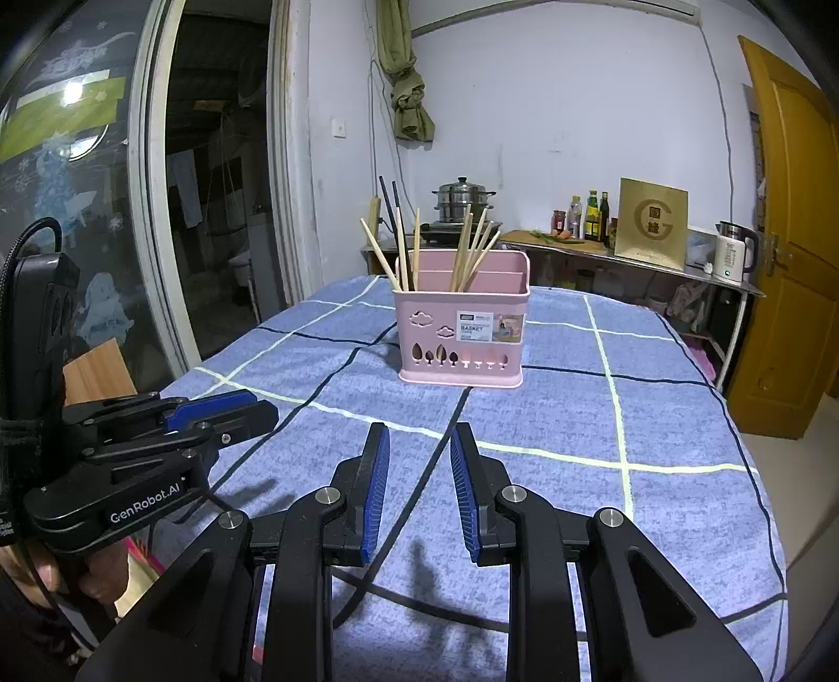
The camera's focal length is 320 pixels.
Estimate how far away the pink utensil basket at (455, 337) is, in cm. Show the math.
Physical span ~ 13.6 cm
Opposite edges: (396, 314), (524, 320)
Span in the image = sqrt((524 - 396)**2 + (320 - 314)**2) = 128 px
Distance = focal length * physical span / span in the image = 320 * 13.6 / 128 = 34.0 cm
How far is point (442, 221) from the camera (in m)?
1.42
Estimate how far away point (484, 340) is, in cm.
34.2
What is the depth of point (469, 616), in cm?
14.2
